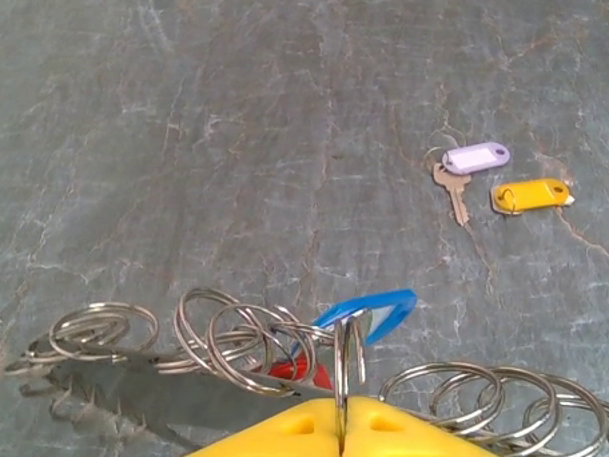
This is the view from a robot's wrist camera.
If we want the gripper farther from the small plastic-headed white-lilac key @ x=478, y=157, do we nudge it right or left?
Left.
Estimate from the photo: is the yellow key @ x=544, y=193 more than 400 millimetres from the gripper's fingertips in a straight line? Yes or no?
No.
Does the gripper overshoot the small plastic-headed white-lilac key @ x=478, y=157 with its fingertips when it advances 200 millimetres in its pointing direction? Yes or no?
No.
